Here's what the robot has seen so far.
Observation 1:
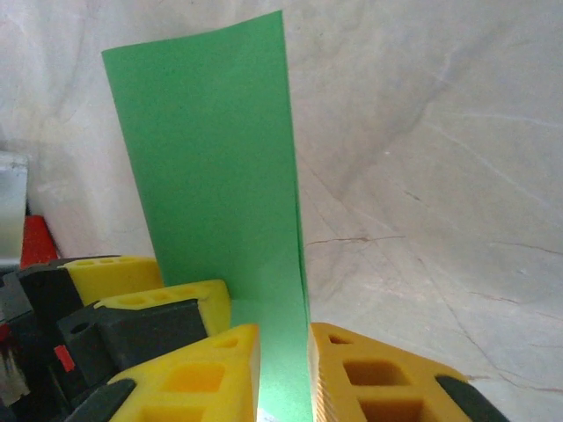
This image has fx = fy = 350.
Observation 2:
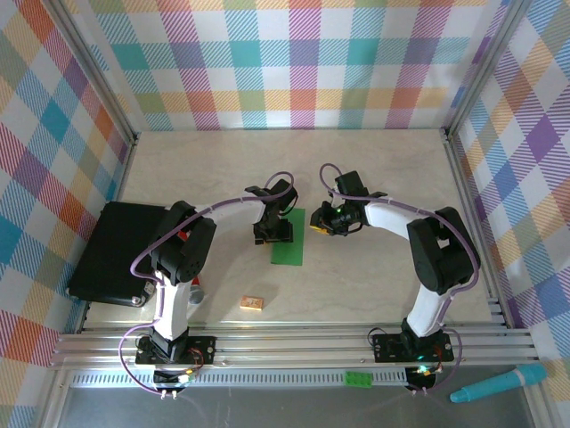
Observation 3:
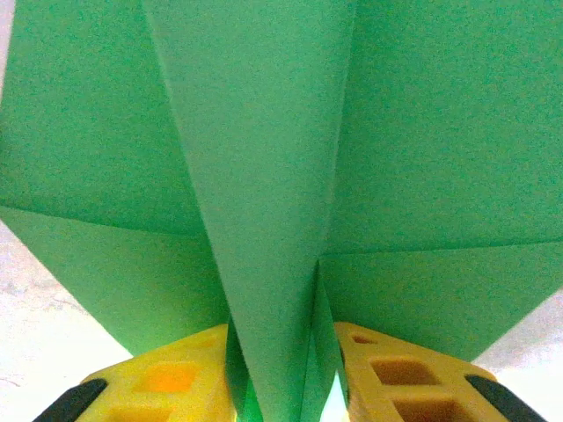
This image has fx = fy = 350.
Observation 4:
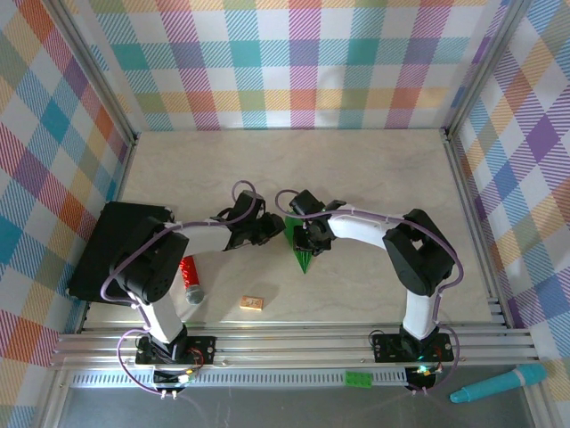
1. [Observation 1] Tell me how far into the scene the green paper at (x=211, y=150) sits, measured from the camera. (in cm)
14.9 centimetres.
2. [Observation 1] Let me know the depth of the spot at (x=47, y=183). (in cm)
The camera is 33.0 centimetres from the spot at (x=47, y=183).
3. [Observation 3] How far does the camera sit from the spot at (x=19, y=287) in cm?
Approximately 12.8 centimetres.
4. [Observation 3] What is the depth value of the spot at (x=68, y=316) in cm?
That's 12.6 centimetres.
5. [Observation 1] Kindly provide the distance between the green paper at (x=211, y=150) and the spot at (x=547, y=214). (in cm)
Roughly 11.8 centimetres.
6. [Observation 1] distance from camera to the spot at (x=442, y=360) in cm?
Its depth is about 11.3 centimetres.
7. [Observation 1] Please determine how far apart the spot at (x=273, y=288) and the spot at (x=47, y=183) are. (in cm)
~28.7 centimetres
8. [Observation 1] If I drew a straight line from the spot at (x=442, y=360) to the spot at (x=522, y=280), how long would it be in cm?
~3.9 centimetres
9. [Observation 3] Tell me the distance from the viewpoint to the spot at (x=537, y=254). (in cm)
Its depth is about 8.1 centimetres.
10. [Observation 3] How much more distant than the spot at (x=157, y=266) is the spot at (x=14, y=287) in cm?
Roughly 4.1 centimetres.
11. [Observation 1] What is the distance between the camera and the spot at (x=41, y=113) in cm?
28.2 centimetres from the camera.
